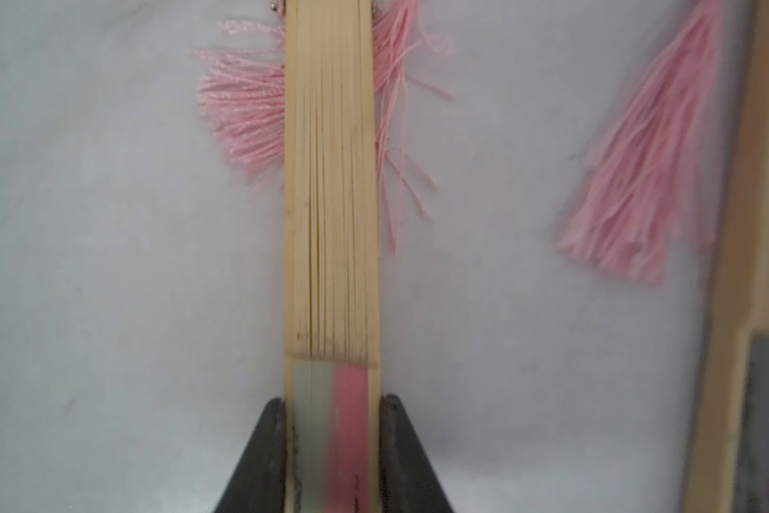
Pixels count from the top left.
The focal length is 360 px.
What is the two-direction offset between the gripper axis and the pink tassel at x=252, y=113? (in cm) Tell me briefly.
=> Go 2.4 centimetres left and 6.6 centimetres up.
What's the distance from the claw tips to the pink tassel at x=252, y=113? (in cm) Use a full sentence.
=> The gap from the gripper tips to the pink tassel at x=252, y=113 is around 8.1 centimetres.
